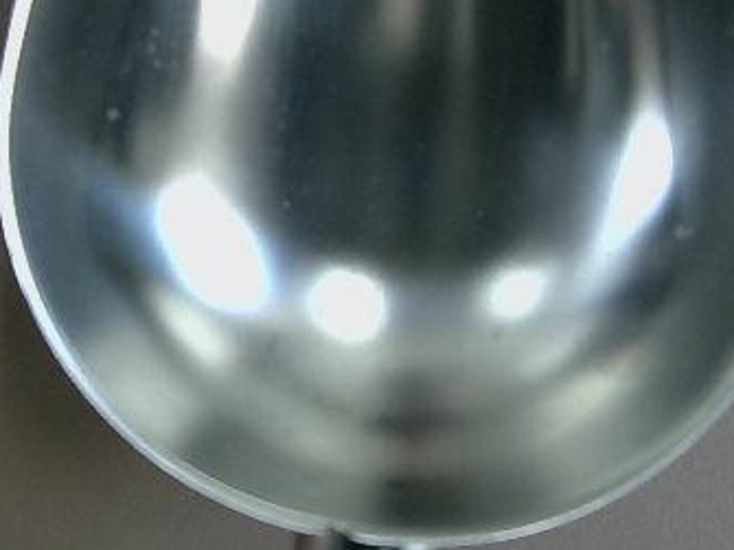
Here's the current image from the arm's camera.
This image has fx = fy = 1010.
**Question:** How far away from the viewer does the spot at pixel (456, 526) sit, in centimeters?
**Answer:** about 13.8 cm

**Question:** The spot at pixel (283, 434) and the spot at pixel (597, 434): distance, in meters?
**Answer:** about 0.043 m

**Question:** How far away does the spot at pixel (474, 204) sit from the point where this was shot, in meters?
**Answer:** about 0.144 m

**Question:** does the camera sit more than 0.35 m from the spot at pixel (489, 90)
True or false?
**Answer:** false

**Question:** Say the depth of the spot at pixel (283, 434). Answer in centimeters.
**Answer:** about 13.8 cm

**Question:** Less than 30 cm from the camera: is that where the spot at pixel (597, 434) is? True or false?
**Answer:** true

